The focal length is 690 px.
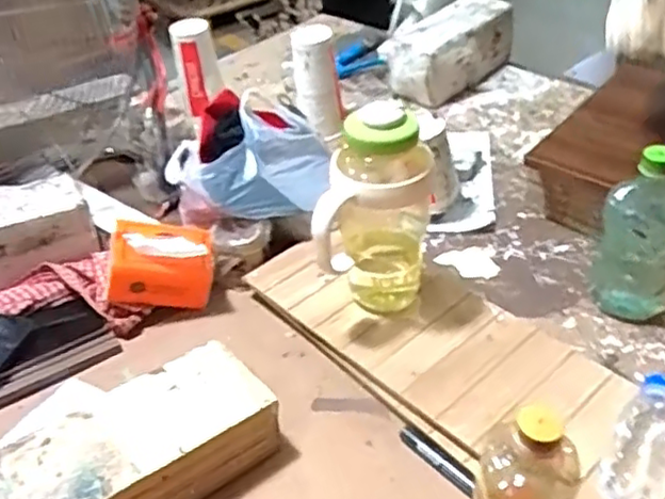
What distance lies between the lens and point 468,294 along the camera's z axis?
82.3 cm

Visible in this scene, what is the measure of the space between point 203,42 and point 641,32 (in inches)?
26.24

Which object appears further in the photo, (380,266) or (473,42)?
(473,42)

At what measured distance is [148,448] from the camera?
60.2cm

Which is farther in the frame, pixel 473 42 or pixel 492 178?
pixel 473 42

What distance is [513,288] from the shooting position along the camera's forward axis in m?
0.872

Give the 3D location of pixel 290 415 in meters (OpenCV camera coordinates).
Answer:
(-0.045, 0.176, 0.739)

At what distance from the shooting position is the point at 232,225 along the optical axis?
35.10 inches

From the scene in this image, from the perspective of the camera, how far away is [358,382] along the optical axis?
0.744 meters

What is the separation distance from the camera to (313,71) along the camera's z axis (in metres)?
1.138

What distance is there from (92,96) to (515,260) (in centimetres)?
74.9

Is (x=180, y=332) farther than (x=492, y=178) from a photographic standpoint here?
No

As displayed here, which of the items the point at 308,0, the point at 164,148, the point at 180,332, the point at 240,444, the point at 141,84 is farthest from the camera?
the point at 308,0

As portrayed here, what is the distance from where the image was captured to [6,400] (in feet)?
2.466

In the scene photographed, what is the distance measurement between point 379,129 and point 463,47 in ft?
1.838

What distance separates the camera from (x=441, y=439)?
0.694 m

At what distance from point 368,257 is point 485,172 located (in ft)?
1.162

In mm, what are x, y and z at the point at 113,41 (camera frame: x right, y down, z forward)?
(-323, -308, 1020)

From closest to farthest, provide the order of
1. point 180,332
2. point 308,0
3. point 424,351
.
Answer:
point 424,351, point 180,332, point 308,0

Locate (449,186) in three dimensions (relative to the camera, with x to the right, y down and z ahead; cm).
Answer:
(16.0, -8.7, 95.5)

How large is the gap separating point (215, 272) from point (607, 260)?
1.548 feet

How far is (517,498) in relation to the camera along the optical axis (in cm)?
48.0

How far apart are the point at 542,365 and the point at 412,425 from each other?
5.97 inches
